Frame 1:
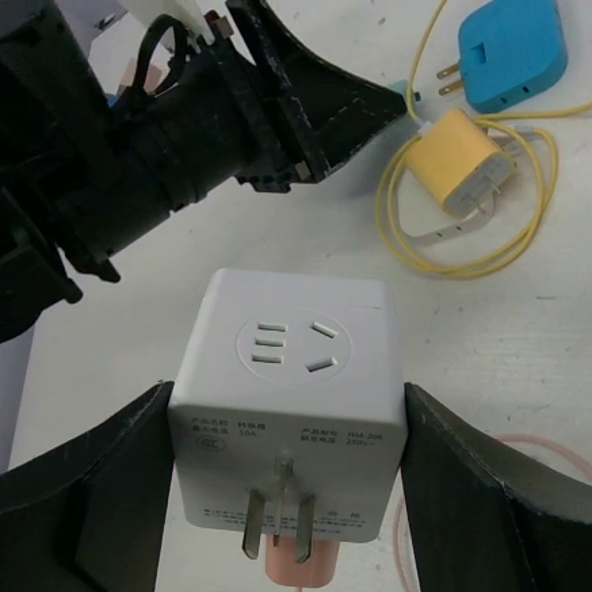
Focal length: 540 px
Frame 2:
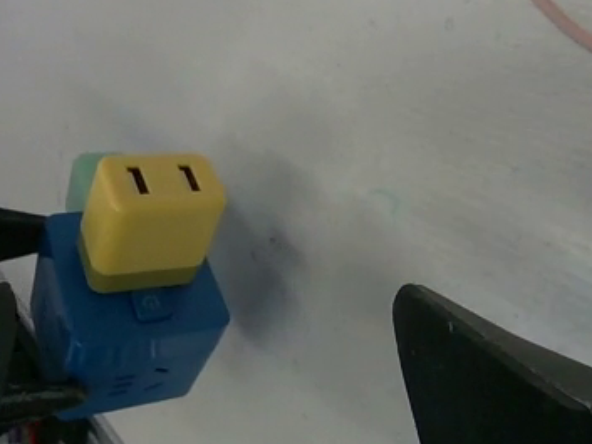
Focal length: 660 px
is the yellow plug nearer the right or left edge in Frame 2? Left.
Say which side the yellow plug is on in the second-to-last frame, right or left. Right.
